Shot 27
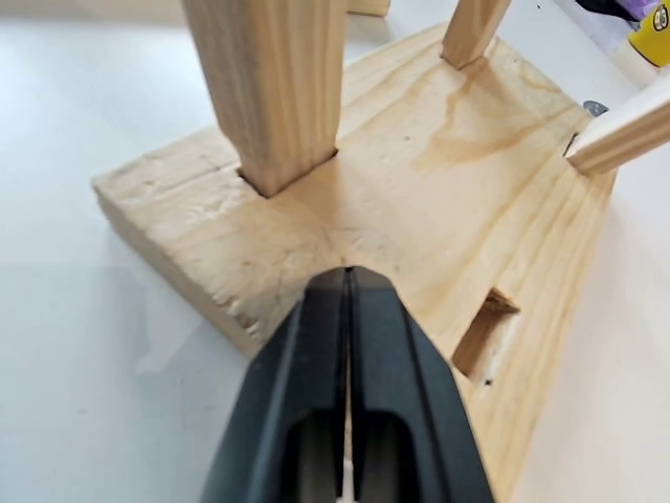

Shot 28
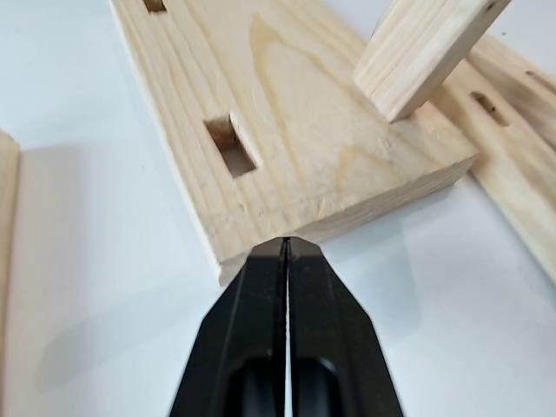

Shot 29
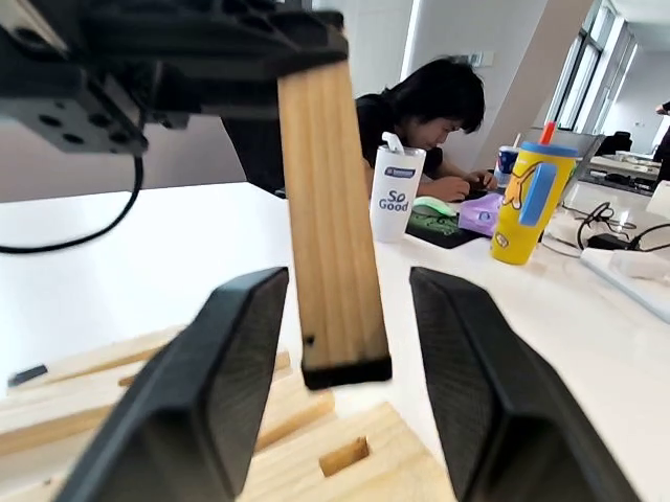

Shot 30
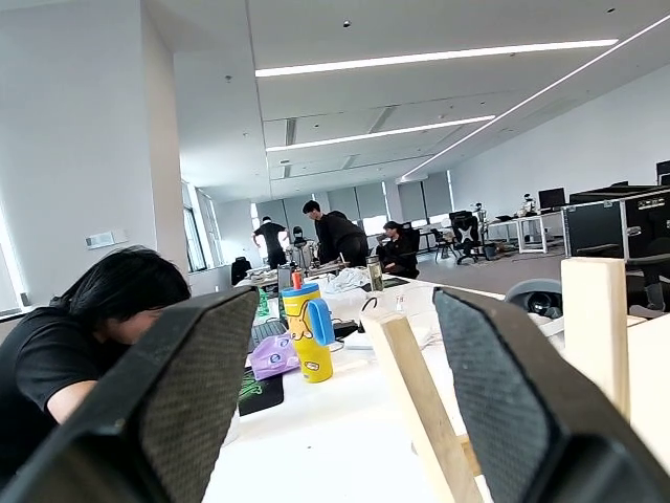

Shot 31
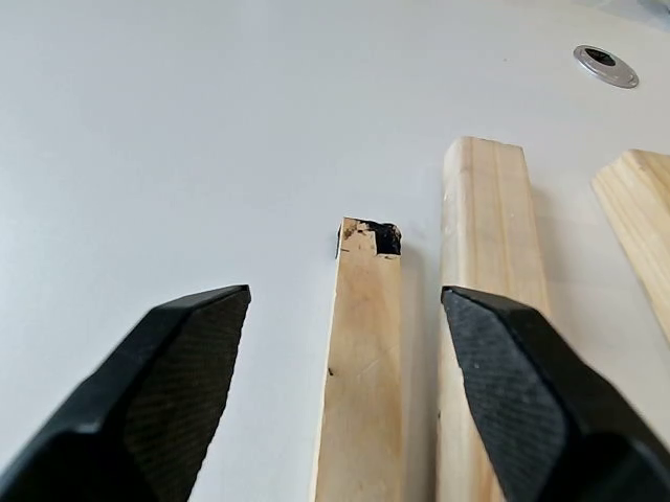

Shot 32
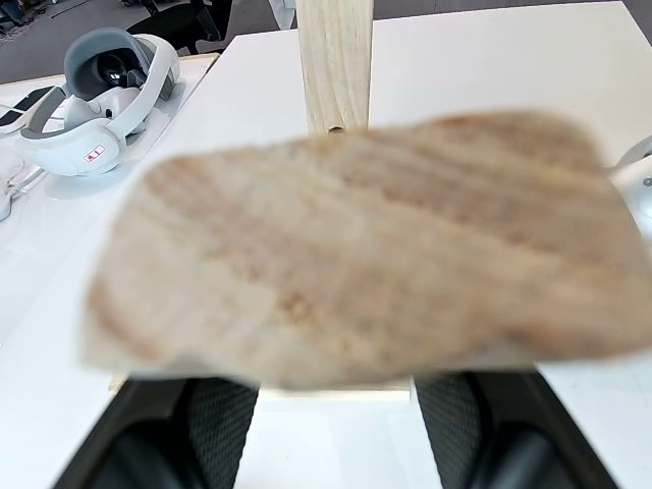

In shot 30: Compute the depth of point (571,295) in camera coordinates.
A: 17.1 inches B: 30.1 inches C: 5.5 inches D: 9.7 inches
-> D
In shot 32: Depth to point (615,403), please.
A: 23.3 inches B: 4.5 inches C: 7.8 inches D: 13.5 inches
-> C
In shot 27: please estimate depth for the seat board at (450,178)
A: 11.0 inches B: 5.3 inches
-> B
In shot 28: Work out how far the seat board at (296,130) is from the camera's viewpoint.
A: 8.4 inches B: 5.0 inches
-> B
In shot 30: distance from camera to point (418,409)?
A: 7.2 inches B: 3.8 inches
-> A
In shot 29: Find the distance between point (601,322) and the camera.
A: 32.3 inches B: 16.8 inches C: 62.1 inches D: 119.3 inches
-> B
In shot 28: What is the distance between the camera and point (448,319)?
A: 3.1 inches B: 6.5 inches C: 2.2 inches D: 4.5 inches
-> D
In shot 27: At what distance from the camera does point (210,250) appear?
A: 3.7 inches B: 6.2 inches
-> A
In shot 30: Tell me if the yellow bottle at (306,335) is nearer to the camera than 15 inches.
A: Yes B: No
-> B
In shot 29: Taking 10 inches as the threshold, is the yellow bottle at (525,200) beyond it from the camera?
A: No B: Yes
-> B
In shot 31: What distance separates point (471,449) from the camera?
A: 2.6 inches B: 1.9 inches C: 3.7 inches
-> C
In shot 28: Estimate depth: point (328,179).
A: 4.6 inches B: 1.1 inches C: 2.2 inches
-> A
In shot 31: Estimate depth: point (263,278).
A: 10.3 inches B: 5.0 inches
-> B
